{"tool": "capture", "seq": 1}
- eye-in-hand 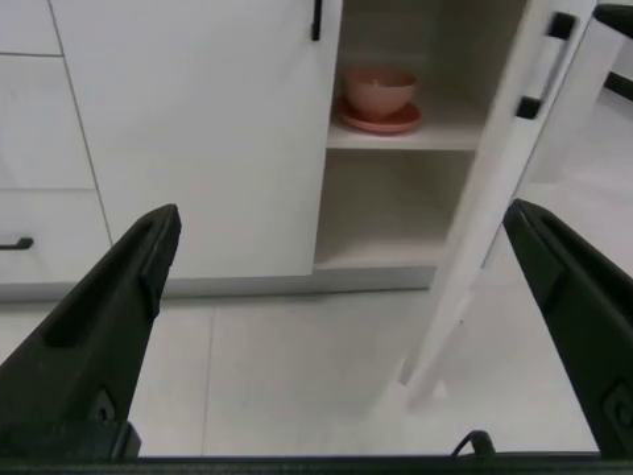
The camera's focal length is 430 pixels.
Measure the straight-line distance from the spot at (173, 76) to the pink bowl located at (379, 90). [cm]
Just about 35.9cm.

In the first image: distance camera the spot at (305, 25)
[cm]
That's 64.6cm.

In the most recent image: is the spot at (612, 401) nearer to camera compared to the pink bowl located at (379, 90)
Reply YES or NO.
YES.

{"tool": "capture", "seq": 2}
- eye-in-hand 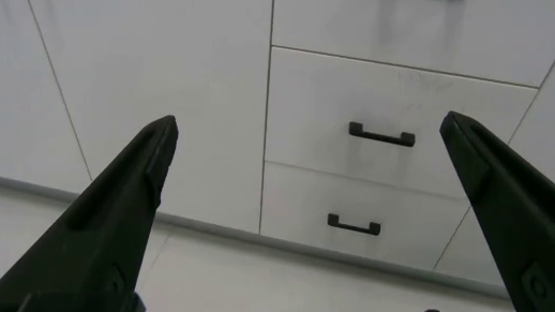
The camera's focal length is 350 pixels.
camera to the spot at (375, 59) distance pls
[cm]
Roughly 49.1cm from the viewpoint.

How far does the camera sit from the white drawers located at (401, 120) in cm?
Close to 53.8cm.

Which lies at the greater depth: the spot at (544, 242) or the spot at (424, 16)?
The farther one is the spot at (424, 16).

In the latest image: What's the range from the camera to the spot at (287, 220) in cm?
Estimated at 73.0cm.

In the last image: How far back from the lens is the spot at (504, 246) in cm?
The spot at (504, 246) sits about 9.6cm away.

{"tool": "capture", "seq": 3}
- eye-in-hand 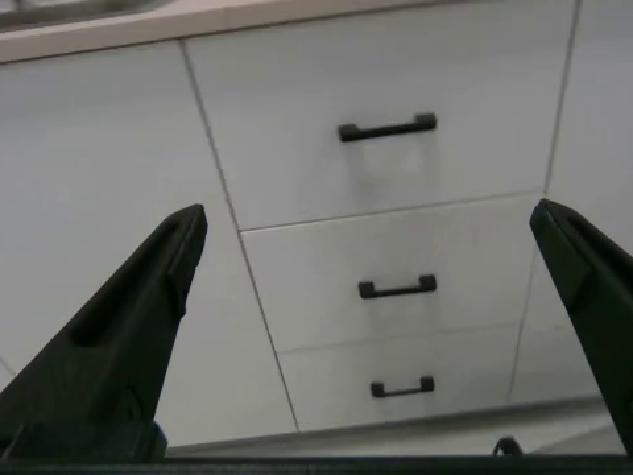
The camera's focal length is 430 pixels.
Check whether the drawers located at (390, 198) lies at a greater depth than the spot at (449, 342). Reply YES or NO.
NO.

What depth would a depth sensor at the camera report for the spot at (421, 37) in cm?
41.7cm.

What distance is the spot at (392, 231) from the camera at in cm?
53.7cm, roughly.

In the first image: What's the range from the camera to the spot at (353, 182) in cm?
The camera is 116.8cm from the spot at (353, 182).

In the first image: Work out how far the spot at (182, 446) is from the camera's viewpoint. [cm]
Looks like 73.2cm.

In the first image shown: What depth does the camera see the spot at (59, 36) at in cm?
60.7cm.

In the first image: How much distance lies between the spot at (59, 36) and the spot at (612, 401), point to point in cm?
The distance is about 74.2cm.

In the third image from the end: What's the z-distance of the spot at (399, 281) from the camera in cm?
105.6cm, roughly.

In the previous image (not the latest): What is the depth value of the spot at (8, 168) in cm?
Approximately 84.1cm.

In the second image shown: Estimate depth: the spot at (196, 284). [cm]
Depth: 79.4cm.

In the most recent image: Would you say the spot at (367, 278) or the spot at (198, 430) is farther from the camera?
The spot at (198, 430) is the more distant one.

